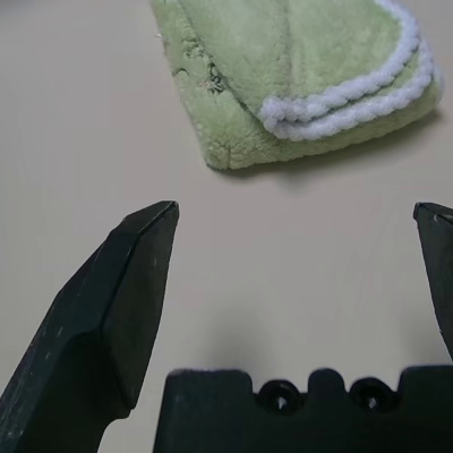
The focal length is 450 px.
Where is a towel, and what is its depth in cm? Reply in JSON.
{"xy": [295, 61], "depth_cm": 22.5}
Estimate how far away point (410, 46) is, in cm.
23.2
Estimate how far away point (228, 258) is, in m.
0.196
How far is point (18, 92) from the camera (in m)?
0.249
